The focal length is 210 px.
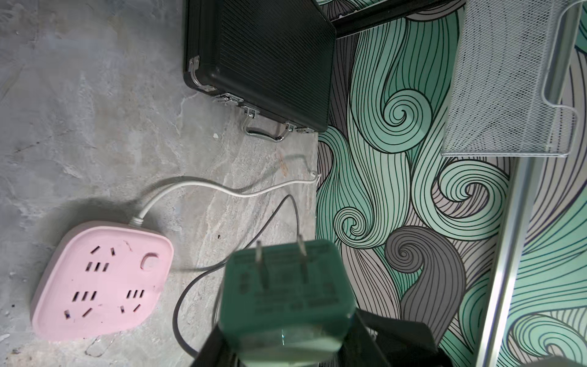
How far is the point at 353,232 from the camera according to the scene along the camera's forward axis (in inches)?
23.68

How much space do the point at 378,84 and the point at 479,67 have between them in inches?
7.83

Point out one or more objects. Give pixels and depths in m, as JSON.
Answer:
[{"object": "pink power strip", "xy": [102, 279], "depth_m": 0.197}, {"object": "green charger adapter", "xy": [285, 292], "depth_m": 0.065}]

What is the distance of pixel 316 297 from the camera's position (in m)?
0.065

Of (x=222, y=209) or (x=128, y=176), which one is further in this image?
(x=222, y=209)

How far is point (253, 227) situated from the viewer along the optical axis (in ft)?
1.297

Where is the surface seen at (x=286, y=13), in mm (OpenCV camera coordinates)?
(-5, -248, 314)

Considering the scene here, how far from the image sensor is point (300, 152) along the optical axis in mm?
495

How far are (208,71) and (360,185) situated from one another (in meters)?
0.460

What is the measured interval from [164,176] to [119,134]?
0.062 meters

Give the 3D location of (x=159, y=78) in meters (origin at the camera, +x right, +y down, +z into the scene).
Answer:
(-0.155, -0.121, 0.245)

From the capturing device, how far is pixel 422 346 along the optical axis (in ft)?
0.527

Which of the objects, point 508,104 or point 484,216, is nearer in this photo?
point 508,104

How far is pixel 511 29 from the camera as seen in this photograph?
0.320m

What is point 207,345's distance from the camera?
0.217ft

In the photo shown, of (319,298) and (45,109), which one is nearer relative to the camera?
(319,298)

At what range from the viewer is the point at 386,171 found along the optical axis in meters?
0.527

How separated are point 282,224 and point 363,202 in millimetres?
252
